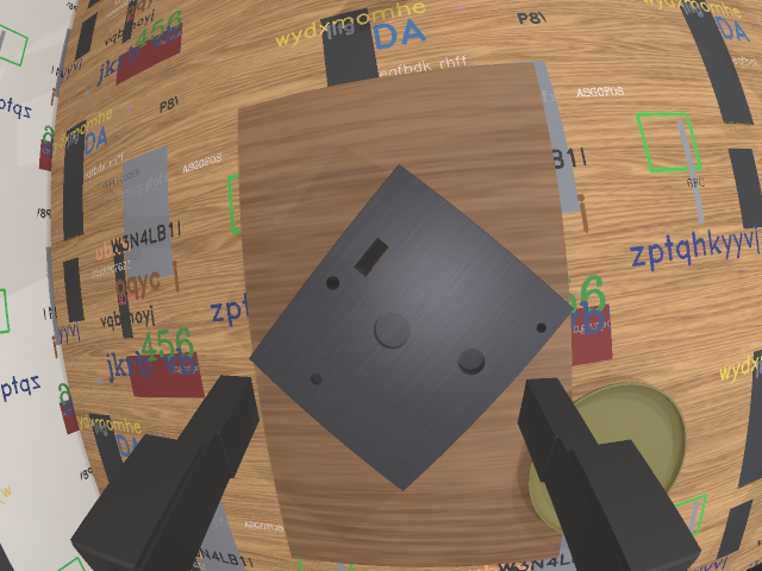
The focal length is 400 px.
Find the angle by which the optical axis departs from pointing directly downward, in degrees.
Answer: approx. 10°
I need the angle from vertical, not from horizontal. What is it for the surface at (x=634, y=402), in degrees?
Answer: approx. 90°
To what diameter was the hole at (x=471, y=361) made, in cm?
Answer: approx. 2 cm
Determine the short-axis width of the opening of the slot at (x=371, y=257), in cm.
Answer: approx. 1 cm
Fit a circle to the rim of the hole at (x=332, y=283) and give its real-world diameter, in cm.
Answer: approx. 1 cm
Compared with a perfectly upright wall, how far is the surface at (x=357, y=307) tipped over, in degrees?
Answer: approx. 90°
